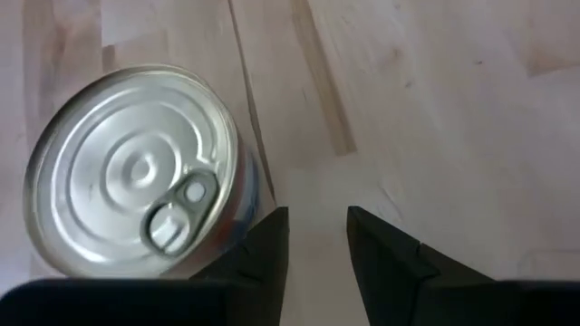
**Question:** what's the in-plane offset to the can from the tool tip's line
In cm, please. No need to be exact.
**Answer:** left 6 cm / up 1 cm

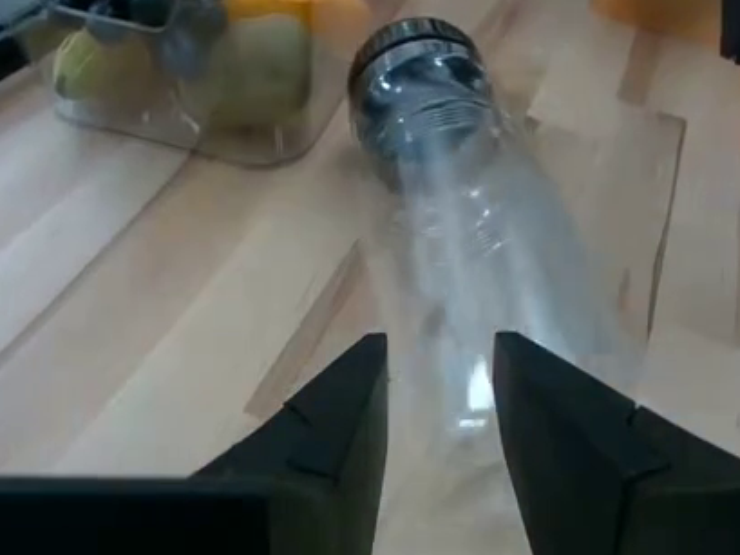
**Question:** what's the in-plane offset to the black lid at pixel (409, 29) from the tool tip's line
In cm, please. No need to be exact.
**Answer:** left 0 cm / up 6 cm

